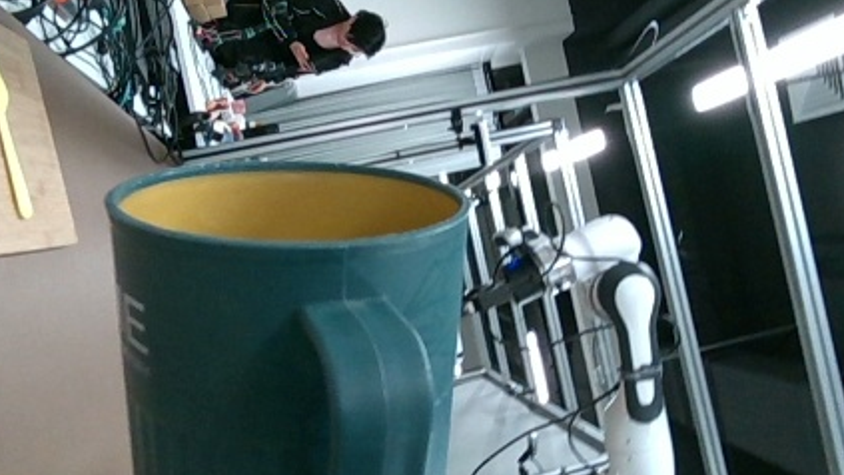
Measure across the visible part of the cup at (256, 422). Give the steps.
Physical span ≈ 6.5 cm
Endpoints: (128, 412), (448, 437)
Span in the image = √((448 − 128)² + (437 − 412)²) = 321 px
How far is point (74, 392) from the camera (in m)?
0.832
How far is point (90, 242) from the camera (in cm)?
101.0
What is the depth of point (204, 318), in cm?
13.5
